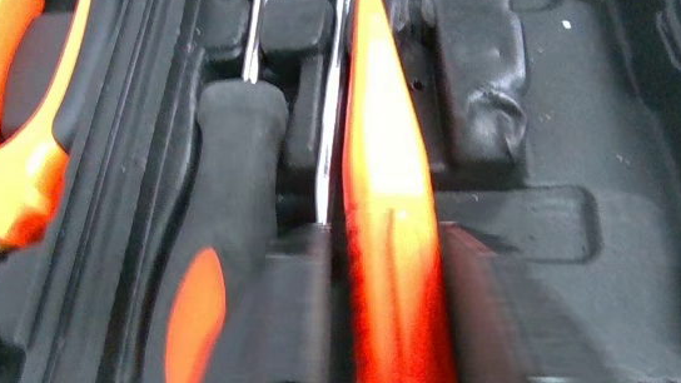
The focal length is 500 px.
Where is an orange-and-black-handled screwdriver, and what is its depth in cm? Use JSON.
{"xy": [227, 232], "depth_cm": 10.0}
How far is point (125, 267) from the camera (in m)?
0.11
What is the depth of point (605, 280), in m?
0.11
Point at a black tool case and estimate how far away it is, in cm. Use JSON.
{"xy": [572, 43], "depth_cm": 13.6}
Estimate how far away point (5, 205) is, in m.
0.12
